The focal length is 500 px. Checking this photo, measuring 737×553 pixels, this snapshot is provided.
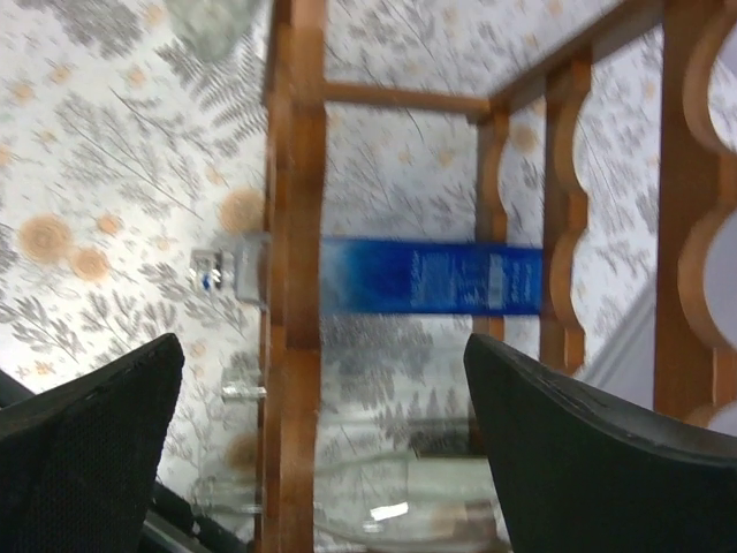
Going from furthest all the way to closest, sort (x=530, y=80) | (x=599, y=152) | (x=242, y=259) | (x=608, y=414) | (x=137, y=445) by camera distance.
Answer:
(x=599, y=152) → (x=530, y=80) → (x=242, y=259) → (x=137, y=445) → (x=608, y=414)

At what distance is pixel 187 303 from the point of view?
17.11 inches

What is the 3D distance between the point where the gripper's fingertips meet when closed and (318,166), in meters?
0.086

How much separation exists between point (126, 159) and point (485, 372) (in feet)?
1.307

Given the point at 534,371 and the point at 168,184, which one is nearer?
the point at 534,371

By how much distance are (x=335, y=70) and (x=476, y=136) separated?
0.153 m

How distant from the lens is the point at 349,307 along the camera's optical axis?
0.383m

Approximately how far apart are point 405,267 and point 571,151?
0.484 feet

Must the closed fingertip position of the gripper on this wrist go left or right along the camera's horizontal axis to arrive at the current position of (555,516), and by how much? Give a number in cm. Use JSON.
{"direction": "right", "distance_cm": 4.8}

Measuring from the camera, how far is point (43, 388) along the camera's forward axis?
40.3 cm

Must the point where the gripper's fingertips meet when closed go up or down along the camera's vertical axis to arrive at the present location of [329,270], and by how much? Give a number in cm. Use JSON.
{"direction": "up", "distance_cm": 2.5}

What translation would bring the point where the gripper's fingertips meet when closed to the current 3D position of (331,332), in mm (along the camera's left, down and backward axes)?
(23, 33, -320)

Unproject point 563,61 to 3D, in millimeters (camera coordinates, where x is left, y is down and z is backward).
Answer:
(-138, -153, -366)

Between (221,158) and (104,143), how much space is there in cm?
10.1

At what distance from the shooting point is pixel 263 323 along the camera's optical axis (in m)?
0.446

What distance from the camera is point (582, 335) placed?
0.367 metres

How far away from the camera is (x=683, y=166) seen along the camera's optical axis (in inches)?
10.72

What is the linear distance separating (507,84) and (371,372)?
0.284 meters

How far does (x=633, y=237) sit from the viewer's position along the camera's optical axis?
555mm

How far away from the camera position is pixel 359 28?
0.479 m

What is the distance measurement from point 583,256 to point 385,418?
268 millimetres

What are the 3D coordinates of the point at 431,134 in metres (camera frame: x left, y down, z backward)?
(-0.061, -0.139, -0.497)

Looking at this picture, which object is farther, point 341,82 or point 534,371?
point 341,82

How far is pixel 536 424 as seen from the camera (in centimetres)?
10.3

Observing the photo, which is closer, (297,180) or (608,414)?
(608,414)

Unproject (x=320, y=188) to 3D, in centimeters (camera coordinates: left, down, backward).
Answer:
(2.0, -3.7, -20.8)

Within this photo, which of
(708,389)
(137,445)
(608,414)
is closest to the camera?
(608,414)
